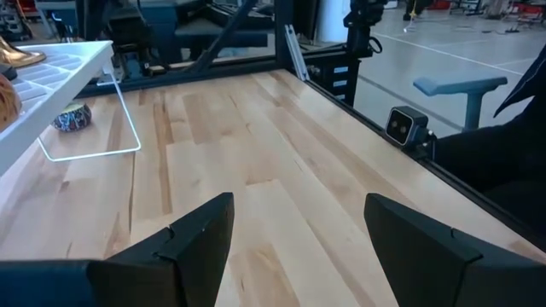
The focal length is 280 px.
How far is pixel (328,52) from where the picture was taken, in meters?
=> Somewhere near 0.783 m.
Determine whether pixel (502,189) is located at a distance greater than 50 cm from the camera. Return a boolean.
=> False
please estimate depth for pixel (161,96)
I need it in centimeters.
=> It's 59.3 cm away.
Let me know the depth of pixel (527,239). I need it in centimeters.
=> Roughly 26.7 cm from the viewpoint.
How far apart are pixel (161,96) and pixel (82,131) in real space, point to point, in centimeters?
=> The distance is about 17.3 cm.
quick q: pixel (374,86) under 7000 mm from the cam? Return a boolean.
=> True
